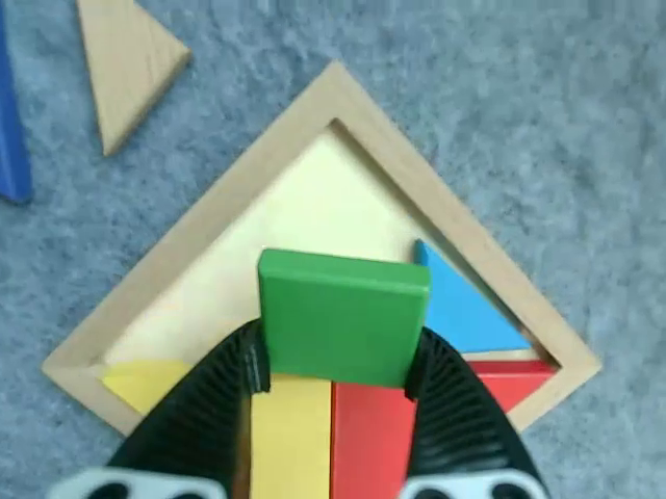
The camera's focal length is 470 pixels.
- Pixel (x=629, y=100) and pixel (x=164, y=431): which of them is farther from the lens?
= pixel (x=629, y=100)
- Estimate the distance between the camera and the square wooden tray at (x=406, y=156). (in cm) Digits only.
= 12.4
- Next: the plain wooden triangle at (x=123, y=63) or pixel (x=635, y=447), which is closer to the camera?
= plain wooden triangle at (x=123, y=63)
- What distance separates pixel (x=183, y=430) from the camera? (in cm) Digits only.
= 8.4
- Work out which of pixel (x=479, y=132) and pixel (x=481, y=396) is closer to the camera.
= pixel (x=481, y=396)
